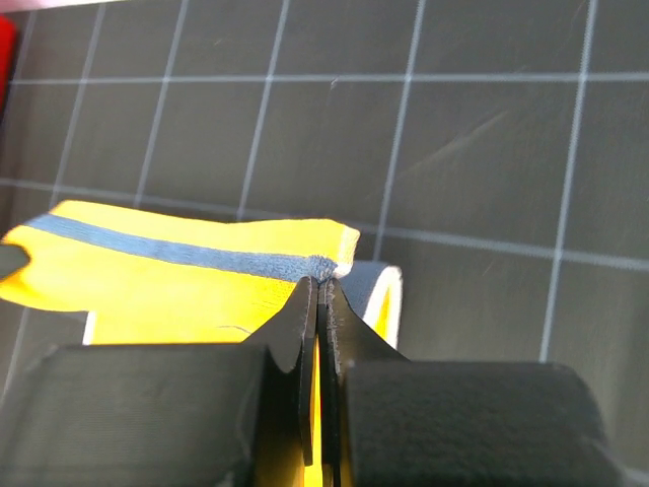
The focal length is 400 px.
Prompt: Who's farther from the camera here, the surface at <31, 61> or the surface at <163, 378>?
Response: The surface at <31, 61>

Prompt: With the surface at <207, 319> as zero, what's the depth of the surface at <0, 113>, in inches?
Response: 9 inches

Prompt: Seen from the camera, which is farther off, the surface at <125, 253> or the surface at <338, 28>?
Response: The surface at <338, 28>

Prompt: What is the distance between the camera and the surface at <437, 101>, in inches?
Response: 10 inches

